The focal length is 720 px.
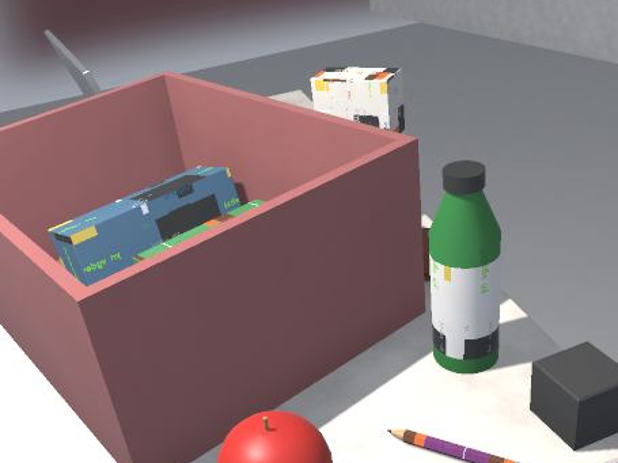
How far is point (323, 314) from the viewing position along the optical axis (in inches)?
22.84

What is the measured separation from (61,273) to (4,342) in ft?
0.955

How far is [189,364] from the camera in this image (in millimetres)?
504

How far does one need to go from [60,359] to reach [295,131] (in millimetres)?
303

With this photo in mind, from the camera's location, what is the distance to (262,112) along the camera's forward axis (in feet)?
2.380

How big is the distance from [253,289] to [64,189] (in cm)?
39.0

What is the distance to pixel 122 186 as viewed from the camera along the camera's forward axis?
86.4 cm

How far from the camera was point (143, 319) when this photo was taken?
0.467 meters

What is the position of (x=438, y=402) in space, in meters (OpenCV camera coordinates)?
(0.099, 0.133, 0.563)

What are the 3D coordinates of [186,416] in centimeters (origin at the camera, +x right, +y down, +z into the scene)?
(-8.9, 13.5, 51.7)

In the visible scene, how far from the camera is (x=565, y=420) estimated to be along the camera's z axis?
0.504 meters

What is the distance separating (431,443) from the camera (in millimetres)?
516

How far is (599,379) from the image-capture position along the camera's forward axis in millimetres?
499

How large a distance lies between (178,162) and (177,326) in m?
0.451

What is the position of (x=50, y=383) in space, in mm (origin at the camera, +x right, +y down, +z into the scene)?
(-233, 137, 634)

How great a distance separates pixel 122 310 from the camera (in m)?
0.454
